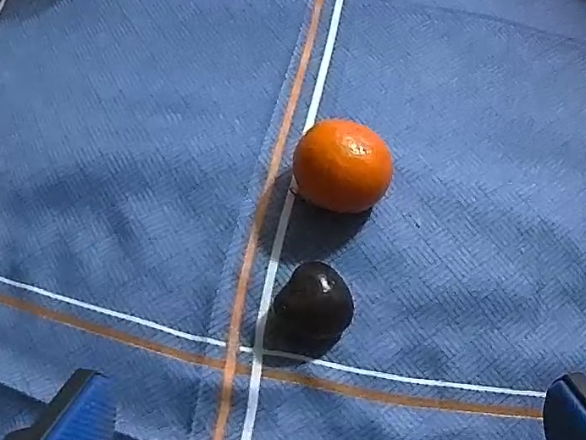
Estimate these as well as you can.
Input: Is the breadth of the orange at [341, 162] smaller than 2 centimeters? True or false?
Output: False
